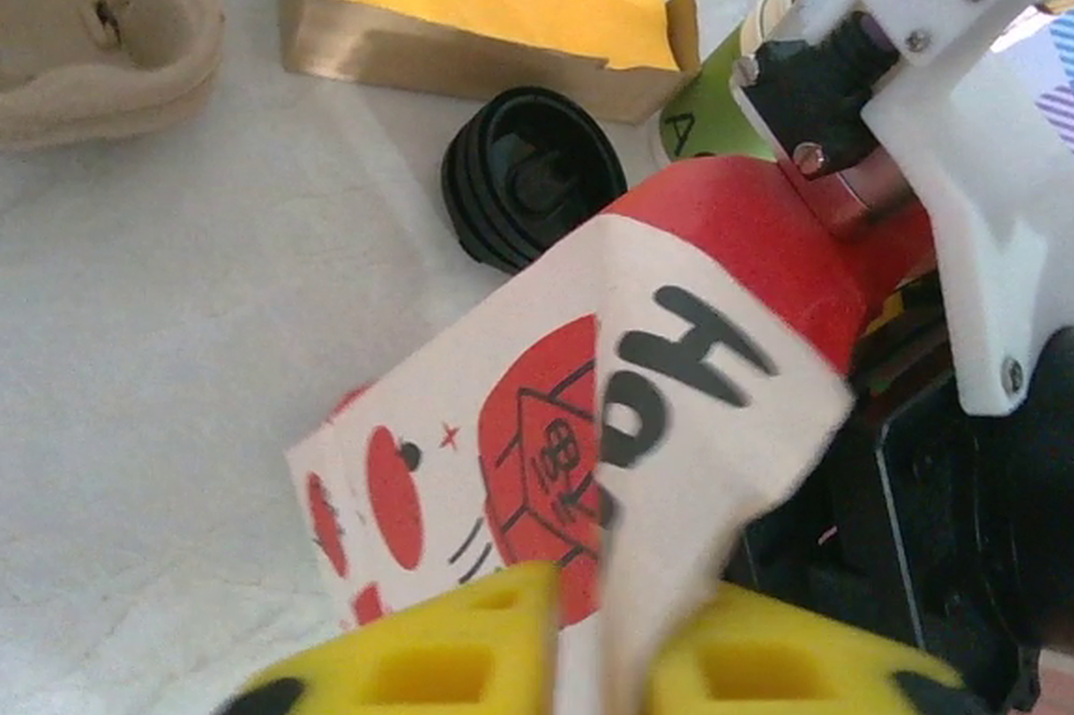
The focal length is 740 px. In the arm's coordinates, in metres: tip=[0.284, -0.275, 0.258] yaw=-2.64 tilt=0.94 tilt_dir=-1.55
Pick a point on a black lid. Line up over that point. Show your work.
Black lid: at (535, 174)
Spot straight below the gripper: (261, 588)
Offset right in the picture ≈ 0.094 m
Offset up in the picture ≈ 0.192 m
Picture right, in the arm's axes = (cos(yaw), sin(yaw)) = (cos(-2.64), sin(-2.64)) = (-0.877, -0.481)
Picture up, in the arm's axes = (-sin(yaw), cos(yaw)) = (0.481, -0.877)
Move = offset right × picture right + offset up × picture up = 0.094 × (-0.877, -0.481) + 0.192 × (0.481, -0.877) = (0.010, -0.214) m
Goal = tip + move = (0.284, -0.275) + (0.010, -0.214) = (0.294, -0.489) m
Length of the move = √(0.010² + (-0.214)²) = 0.214 m
Lined up already (within 0.02 m)? 0.214 ≥ 0.02, so no
